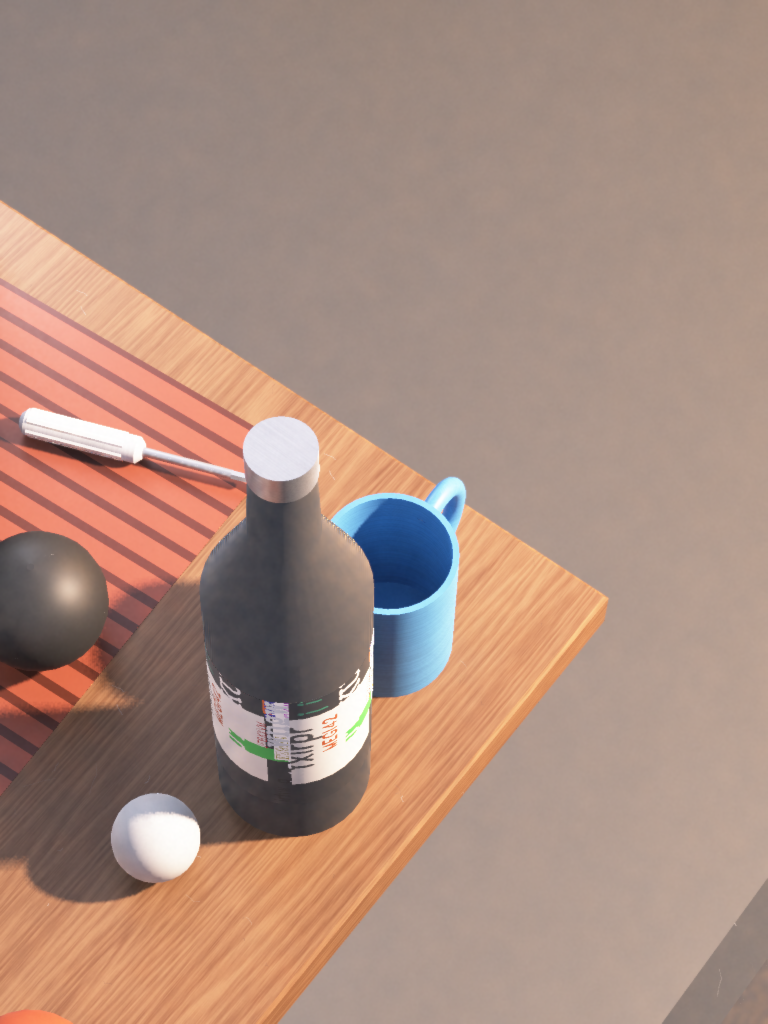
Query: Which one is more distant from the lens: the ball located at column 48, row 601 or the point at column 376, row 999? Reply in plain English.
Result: I'd go with the point at column 376, row 999.
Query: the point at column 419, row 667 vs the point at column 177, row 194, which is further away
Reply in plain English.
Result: That would be the point at column 177, row 194.
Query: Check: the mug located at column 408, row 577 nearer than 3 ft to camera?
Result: no
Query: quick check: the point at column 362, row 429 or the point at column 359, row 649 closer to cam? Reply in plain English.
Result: Looks like the point at column 359, row 649.
